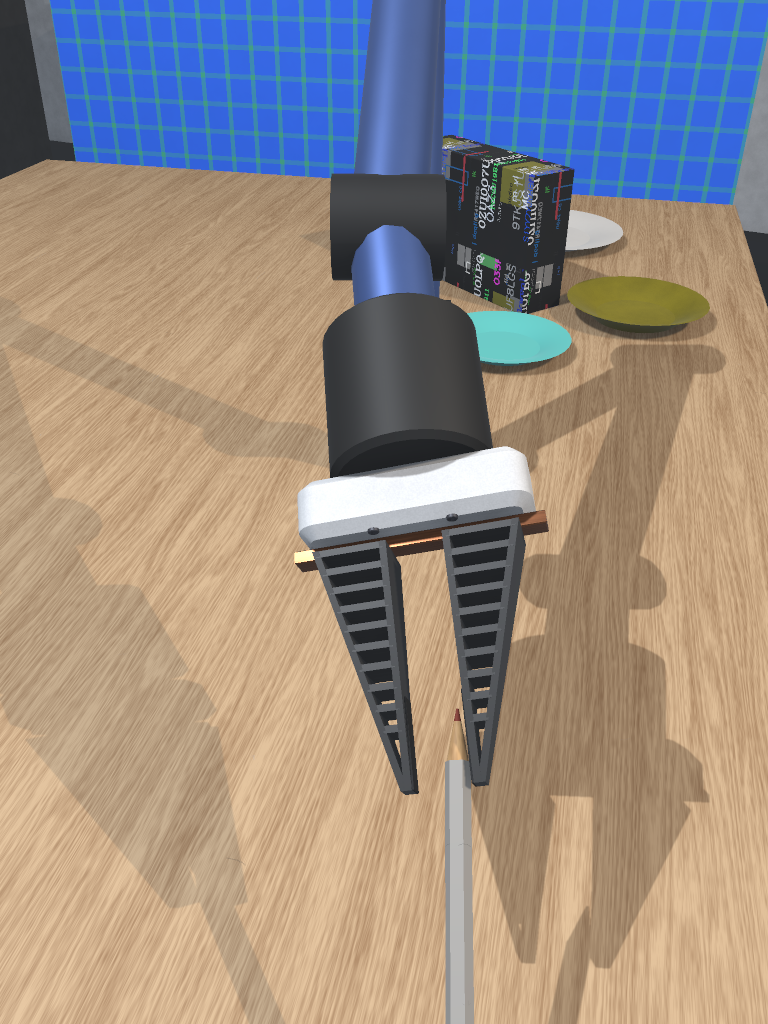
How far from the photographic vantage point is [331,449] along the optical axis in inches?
16.24

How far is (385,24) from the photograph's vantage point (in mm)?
524

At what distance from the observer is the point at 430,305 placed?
0.42 metres

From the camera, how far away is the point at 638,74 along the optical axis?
4.905 feet

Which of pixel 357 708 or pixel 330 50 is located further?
pixel 330 50

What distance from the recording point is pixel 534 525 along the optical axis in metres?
0.39

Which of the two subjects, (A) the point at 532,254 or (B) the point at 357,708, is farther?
(A) the point at 532,254

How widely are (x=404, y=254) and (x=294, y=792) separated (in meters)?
0.28

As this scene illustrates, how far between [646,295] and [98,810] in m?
0.86

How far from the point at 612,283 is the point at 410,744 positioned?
86.0cm

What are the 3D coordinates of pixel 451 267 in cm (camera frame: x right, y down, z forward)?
(8.2, -29.6, 113.1)

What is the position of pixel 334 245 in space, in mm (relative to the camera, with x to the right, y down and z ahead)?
(-24, -132, 461)

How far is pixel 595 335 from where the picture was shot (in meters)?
1.01

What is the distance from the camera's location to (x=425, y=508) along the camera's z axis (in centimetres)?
39.1

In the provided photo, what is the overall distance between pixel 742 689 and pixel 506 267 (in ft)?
2.06

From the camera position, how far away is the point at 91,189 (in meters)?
1.50

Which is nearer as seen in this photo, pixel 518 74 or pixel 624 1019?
pixel 624 1019
